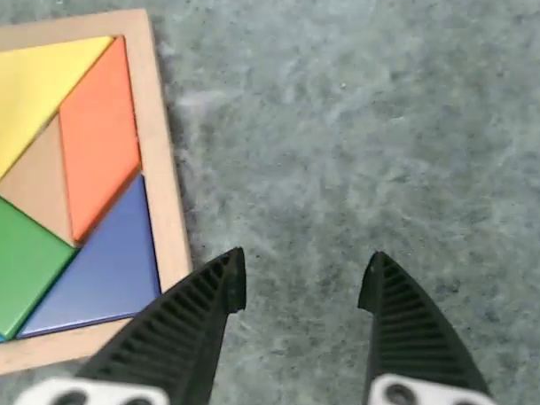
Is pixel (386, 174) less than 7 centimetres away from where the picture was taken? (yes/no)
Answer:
No.
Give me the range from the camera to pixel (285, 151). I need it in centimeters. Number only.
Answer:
15.9
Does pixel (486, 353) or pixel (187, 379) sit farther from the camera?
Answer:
pixel (486, 353)
